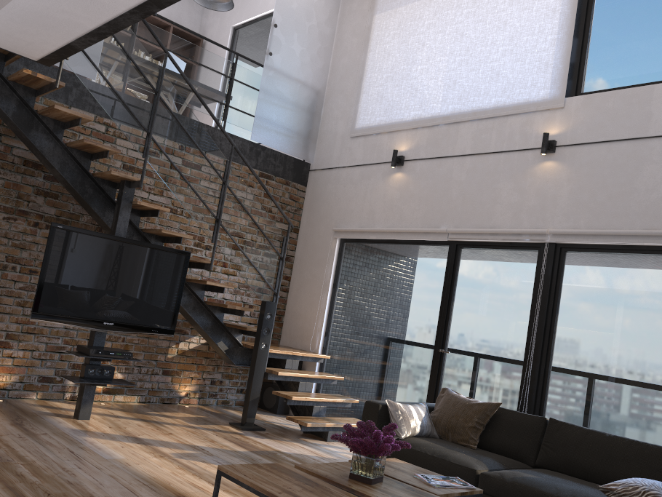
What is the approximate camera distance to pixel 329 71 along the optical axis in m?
7.94

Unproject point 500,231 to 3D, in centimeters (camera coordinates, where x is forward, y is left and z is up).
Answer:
(562, -149, 15)

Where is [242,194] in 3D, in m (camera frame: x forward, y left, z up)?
(6.07, 0.83, 0.50)

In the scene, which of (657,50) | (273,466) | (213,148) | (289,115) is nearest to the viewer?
(273,466)

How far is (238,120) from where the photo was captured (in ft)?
23.9

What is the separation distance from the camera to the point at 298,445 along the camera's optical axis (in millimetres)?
5622

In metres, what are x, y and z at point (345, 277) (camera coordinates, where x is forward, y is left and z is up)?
(7.12, -0.16, -0.32)

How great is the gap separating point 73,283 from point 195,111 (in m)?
5.77

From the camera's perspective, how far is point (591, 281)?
506 cm

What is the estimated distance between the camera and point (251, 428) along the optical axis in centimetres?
599

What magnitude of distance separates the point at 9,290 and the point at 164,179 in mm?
1672

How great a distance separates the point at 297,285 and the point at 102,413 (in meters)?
2.71

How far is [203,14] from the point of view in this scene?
423 inches

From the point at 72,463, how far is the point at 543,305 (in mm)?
3679

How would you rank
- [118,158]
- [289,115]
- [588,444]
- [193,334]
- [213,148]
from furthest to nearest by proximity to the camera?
[289,115] > [193,334] > [118,158] > [213,148] > [588,444]

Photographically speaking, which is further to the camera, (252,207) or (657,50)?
(252,207)

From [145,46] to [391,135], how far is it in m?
2.67

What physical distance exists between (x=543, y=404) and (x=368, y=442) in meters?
2.51

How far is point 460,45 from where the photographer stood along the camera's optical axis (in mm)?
6442

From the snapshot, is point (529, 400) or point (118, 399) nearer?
point (529, 400)

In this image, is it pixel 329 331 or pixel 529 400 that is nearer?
pixel 529 400

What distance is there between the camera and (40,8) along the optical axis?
3.89 m

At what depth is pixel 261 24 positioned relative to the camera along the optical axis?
947cm
